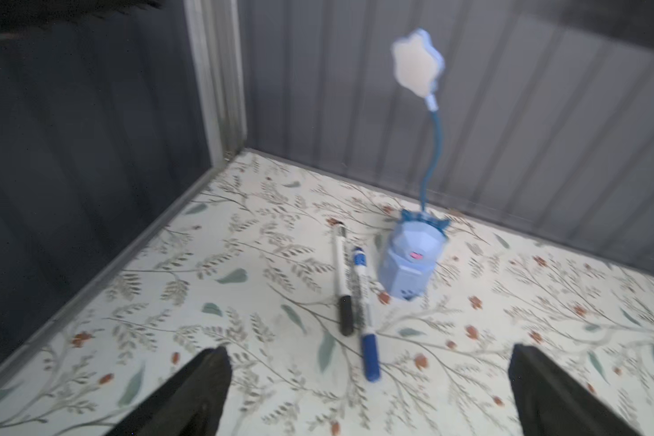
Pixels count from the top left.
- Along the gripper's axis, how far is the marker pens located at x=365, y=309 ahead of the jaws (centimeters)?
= 16.8
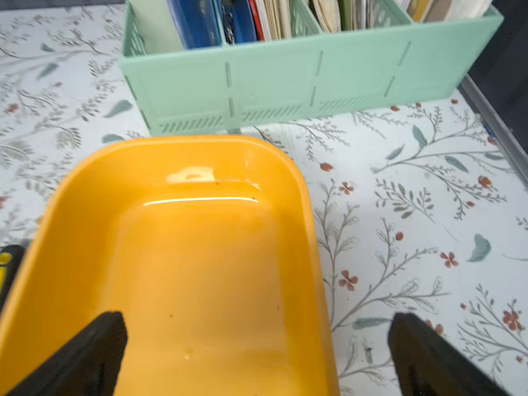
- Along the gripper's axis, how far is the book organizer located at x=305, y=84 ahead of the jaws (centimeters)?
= 21.0
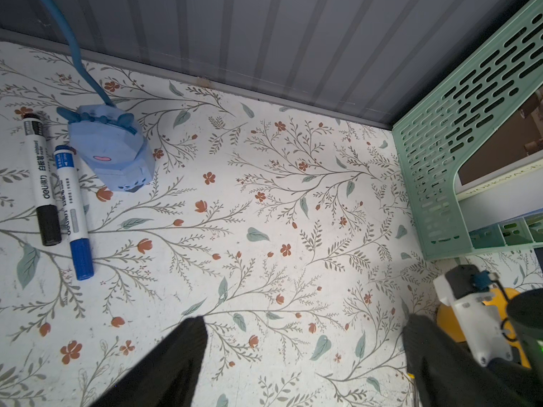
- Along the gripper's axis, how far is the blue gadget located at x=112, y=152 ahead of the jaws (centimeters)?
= 15.4
